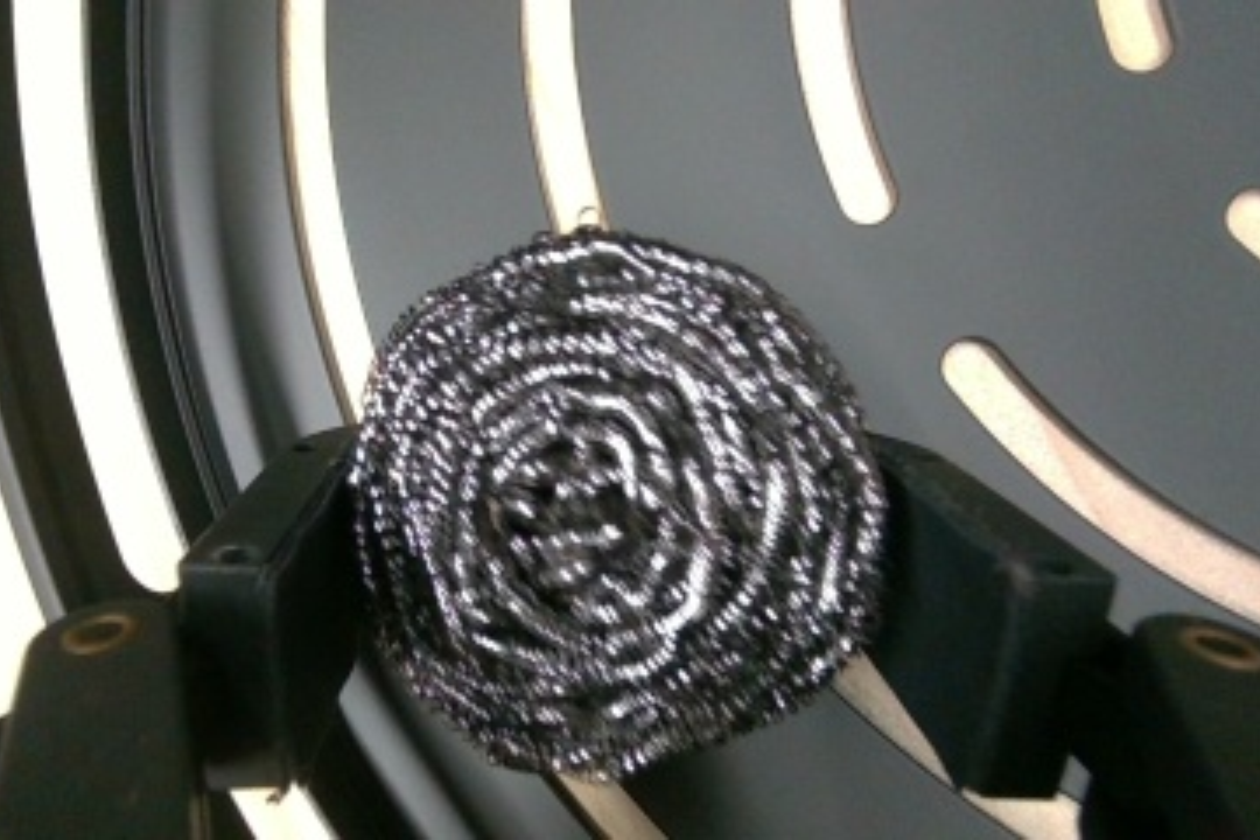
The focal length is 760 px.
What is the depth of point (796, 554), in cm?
6.3
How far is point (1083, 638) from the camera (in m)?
0.062
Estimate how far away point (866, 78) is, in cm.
11.2
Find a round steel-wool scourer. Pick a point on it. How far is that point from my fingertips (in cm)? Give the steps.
Where the fingertips would meet: at (587, 463), depth ≈ 11.2 cm
Round steel-wool scourer: at (617, 488), depth ≈ 6.4 cm
Forward = object depth − fingertip depth = 6.4 − 11.2 = -4.8 cm
Right of the fingertips ≈ -0.1 cm
Down from the fingertips ≈ -0.1 cm
Total distance = √(forward² + right² + down²) = √((-4.8)² + (-0.1)² + (-0.1)²) = 4.8 cm
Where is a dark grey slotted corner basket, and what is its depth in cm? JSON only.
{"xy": [1051, 250], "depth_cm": 10.8}
